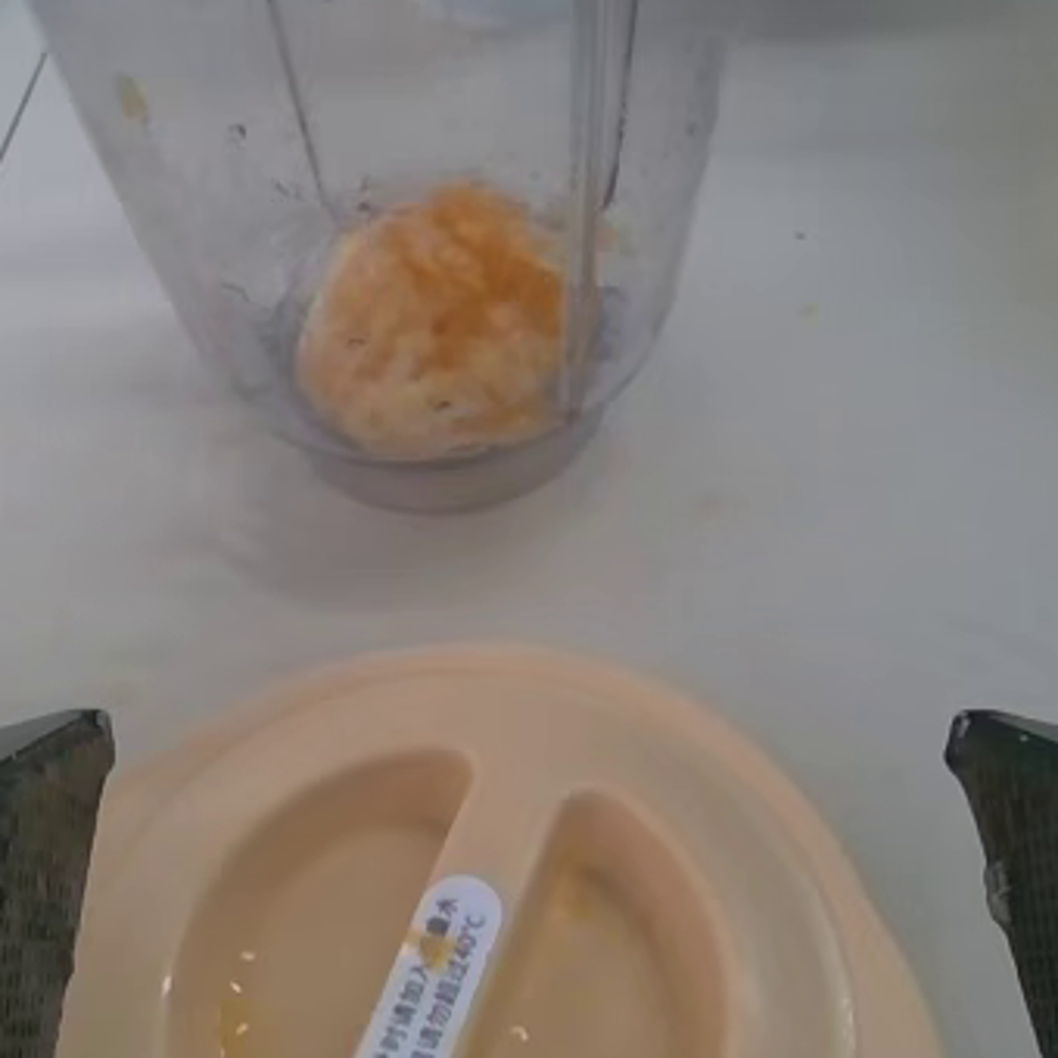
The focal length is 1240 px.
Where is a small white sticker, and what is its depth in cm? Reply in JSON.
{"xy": [402, 1056], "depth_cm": 16.3}
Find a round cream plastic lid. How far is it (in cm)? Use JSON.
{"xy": [499, 1053], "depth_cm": 17.3}
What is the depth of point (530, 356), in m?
0.226
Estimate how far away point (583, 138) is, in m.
0.195
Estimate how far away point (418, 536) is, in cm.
25.5
